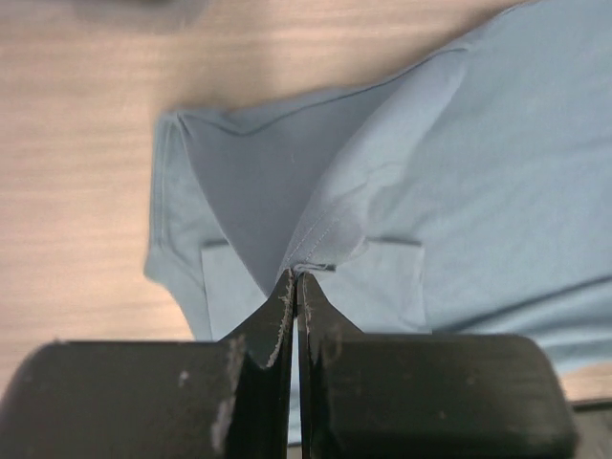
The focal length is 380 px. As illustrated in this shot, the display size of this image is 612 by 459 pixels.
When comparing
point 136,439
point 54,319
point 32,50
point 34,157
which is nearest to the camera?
point 136,439

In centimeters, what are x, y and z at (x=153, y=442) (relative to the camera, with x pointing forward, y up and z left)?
(2.9, -1.6, 1.2)

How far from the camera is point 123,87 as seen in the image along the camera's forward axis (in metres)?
0.287

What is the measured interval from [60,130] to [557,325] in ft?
1.606

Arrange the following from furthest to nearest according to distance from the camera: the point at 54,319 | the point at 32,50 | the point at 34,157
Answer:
the point at 54,319 → the point at 34,157 → the point at 32,50

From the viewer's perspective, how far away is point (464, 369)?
0.108 ft

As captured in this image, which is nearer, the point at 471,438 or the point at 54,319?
the point at 471,438

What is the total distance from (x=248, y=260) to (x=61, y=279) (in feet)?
0.545

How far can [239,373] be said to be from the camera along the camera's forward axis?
1.36 inches

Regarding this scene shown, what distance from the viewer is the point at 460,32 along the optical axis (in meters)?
0.295

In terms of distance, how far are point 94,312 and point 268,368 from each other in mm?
354

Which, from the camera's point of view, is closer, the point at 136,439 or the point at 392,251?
the point at 136,439

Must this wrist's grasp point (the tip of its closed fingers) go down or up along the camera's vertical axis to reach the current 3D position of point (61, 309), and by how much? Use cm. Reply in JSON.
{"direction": "down", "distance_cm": 5.1}

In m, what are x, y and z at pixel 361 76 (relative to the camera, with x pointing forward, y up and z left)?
(0.299, 0.123, -0.044)

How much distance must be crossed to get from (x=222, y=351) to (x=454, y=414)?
0.067 ft

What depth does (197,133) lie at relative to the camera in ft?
0.976

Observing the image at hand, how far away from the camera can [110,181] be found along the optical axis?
0.306 meters

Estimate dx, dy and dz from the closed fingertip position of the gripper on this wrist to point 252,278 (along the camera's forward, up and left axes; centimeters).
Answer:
(18.7, -2.4, 4.5)

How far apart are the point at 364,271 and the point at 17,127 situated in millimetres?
307

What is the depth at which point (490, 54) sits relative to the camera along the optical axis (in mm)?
301

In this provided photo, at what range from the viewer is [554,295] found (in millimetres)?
372

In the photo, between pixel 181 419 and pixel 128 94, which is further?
pixel 128 94

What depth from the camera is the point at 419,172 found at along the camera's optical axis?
0.325 meters

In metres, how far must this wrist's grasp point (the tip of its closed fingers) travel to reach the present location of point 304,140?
0.181

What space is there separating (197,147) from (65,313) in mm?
194

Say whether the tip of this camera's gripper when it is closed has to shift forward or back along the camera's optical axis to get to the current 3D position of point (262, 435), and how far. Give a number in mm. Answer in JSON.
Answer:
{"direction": "back", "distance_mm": 94}

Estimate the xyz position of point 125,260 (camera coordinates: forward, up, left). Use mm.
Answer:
(326, -25, 158)
